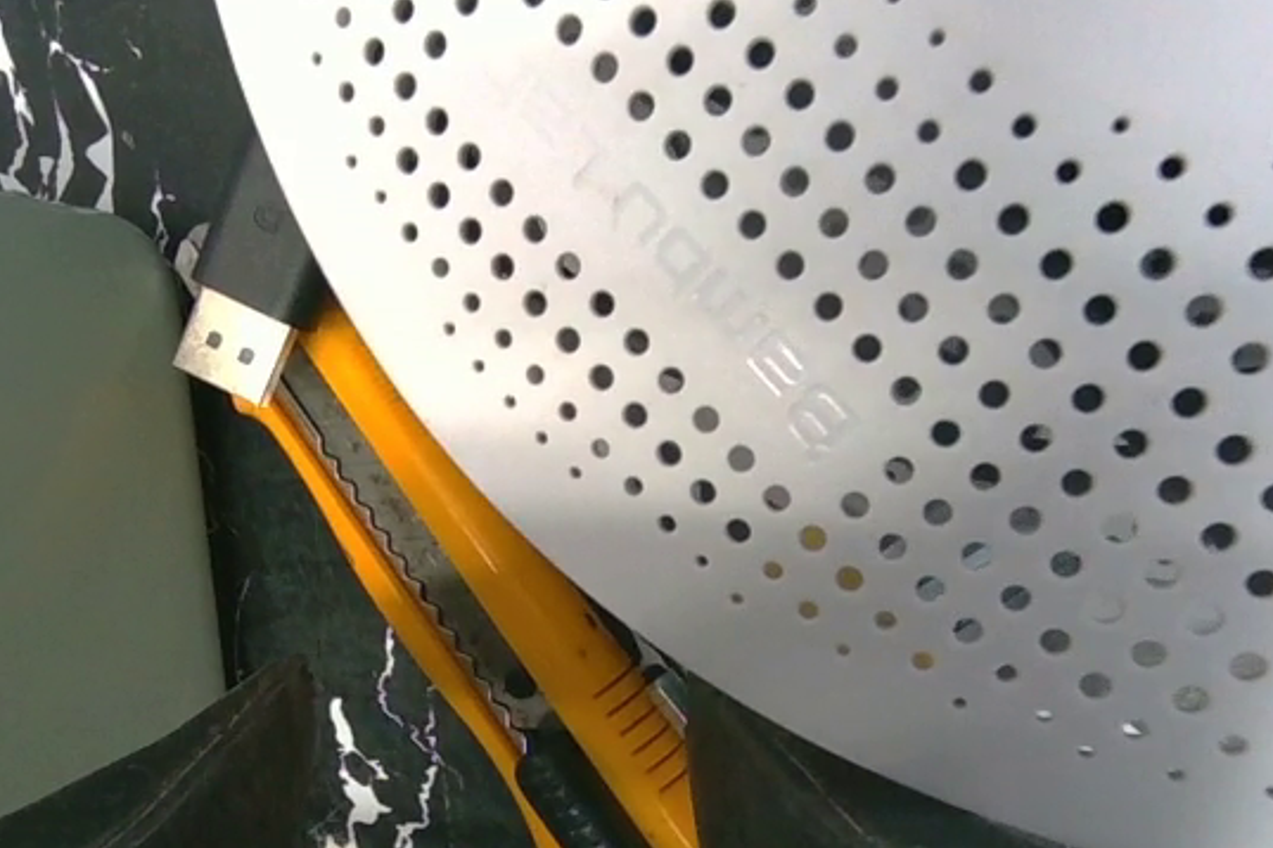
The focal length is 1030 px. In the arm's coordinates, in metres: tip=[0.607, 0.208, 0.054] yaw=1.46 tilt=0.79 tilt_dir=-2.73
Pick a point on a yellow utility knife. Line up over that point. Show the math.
Yellow utility knife: pixel (499, 607)
Where the gripper would land: (528, 655)
Error right in the image ≈ -0.005 m
Error up in the image ≈ 0.008 m
Image right, in the arm's axes = (cos(yaw), sin(yaw)) = (cos(1.46), sin(1.46)) = (0.111, 0.994)
Image up, in the arm's axes = (-sin(yaw), cos(yaw)) = (-0.994, 0.111)
Move = error right × image right + error up × image up = -0.005 × (0.111, 0.994) + 0.008 × (-0.994, 0.111) = (-0.009, -0.004) m
Target = tip + move = (0.607, 0.208) + (-0.009, -0.004) = (0.598, 0.204) m
Distance to move = √((-0.009)² + (-0.004)²) = 0.010 m
Lined up already (within 0.02 m)? 0.010 < 0.02, so yes
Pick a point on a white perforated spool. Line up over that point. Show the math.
White perforated spool: pixel (973, 323)
Where the gripper would land: (528, 655)
Error right in the image ≈ 0.061 m
Error up in the image ≈ 0.050 m
Image right, in the arm's axes = (cos(yaw), sin(yaw)) = (cos(1.46), sin(1.46)) = (0.111, 0.994)
Image up, in the arm's axes = (-sin(yaw), cos(yaw)) = (-0.994, 0.111)
Move = error right × image right + error up × image up = 0.061 × (0.111, 0.994) + 0.050 × (-0.994, 0.111) = (-0.043, 0.066) m
Target = tip + move = (0.607, 0.208) + (-0.043, 0.066) = (0.564, 0.274) m
Distance to move = √((-0.043)² + 0.066²) = 0.079 m
Lined up already (within 0.02 m)? 0.079 ≥ 0.02, so no
